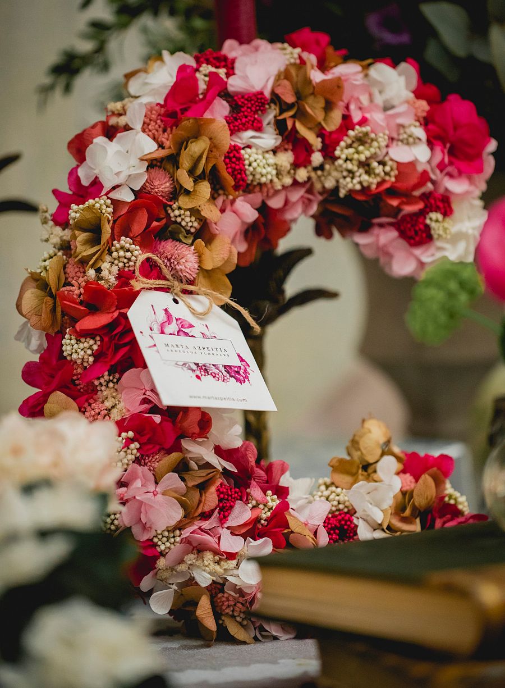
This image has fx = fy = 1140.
How wide must the gripper open to fit around the paper gift tag at (196, 354), in cm? Answer: I'd say 4.8 cm.
Among the white hydrangea flower at (119, 158) and the paper gift tag at (196, 354), which one is larger lengthwise? Answer: Probably the paper gift tag.
Please estimate how far the twine bow at (187, 287) lies from the paper gift tag at (196, 354). Measure in cm. Answer: Roughly 3.8 cm in a straight line.
